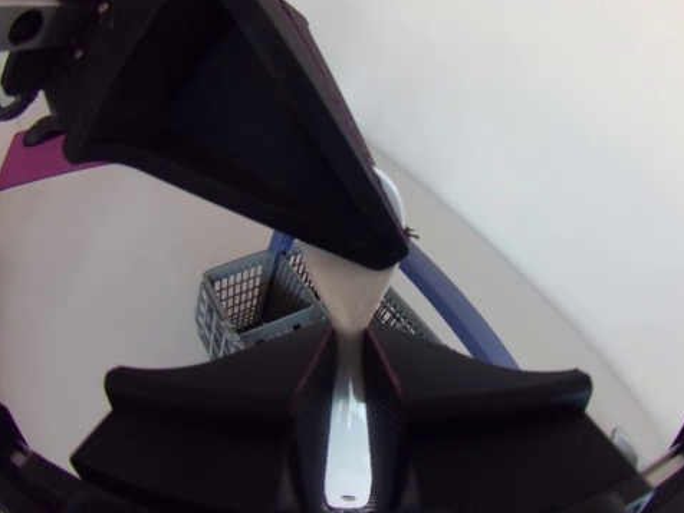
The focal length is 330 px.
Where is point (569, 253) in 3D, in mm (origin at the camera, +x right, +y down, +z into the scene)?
(459, 0, 546)

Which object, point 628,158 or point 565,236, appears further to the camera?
point 565,236

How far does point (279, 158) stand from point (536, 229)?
671 mm

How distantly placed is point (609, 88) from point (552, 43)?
146mm

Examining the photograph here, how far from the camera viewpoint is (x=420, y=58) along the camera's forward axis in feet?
2.225

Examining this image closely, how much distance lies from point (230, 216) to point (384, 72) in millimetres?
593

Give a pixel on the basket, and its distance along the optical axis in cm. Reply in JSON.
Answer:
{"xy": [253, 305], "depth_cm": 31.6}

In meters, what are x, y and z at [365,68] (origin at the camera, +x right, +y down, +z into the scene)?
(0.064, -0.530, 0.813)

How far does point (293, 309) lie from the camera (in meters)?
0.291

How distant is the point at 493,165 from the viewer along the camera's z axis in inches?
24.82

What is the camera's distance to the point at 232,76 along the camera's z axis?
2.35 inches

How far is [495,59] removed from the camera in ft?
1.785

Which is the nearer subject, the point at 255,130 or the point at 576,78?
the point at 255,130

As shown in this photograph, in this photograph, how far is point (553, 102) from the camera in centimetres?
48.6

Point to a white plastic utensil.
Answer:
(349, 430)

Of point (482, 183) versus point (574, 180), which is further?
point (482, 183)

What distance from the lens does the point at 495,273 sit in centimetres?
59.6

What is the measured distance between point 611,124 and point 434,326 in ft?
1.625

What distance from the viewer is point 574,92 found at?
1.463 ft
